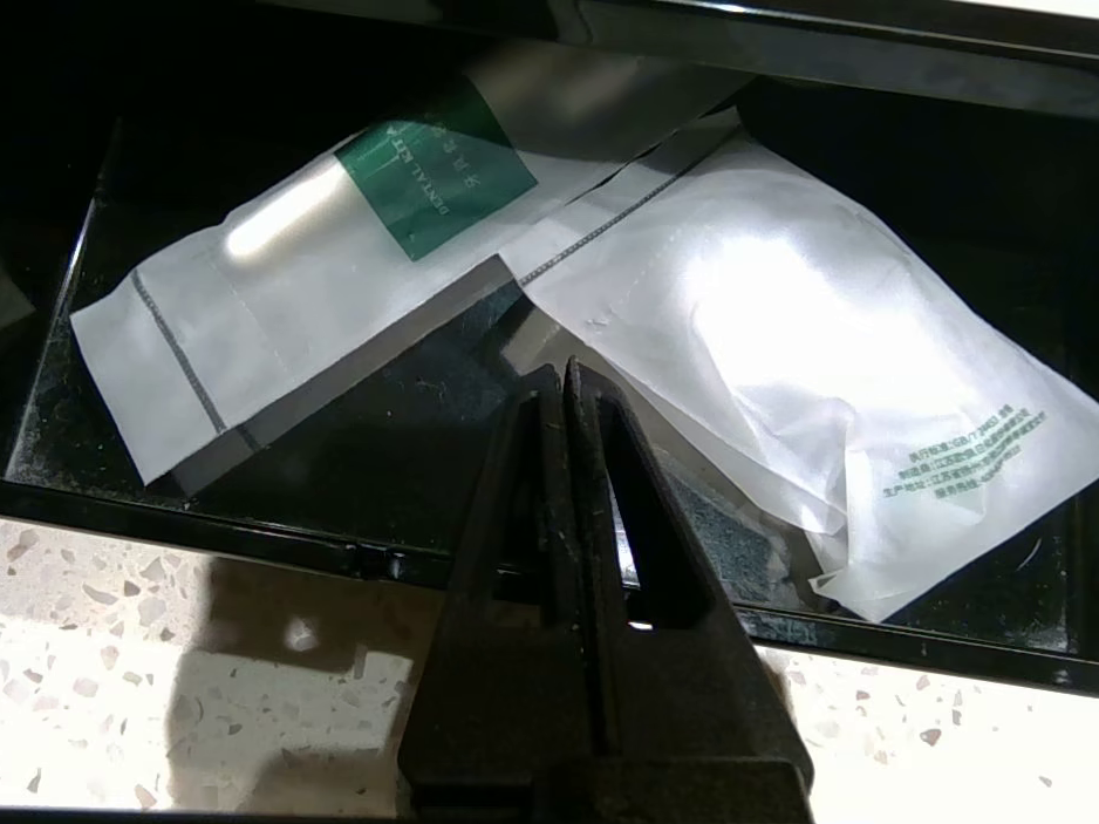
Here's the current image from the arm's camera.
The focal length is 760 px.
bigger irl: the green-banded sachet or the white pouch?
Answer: The white pouch
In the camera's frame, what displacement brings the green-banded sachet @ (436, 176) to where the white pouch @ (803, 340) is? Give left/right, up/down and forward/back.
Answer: Right 6.0cm; down 3.2cm; back 1.7cm
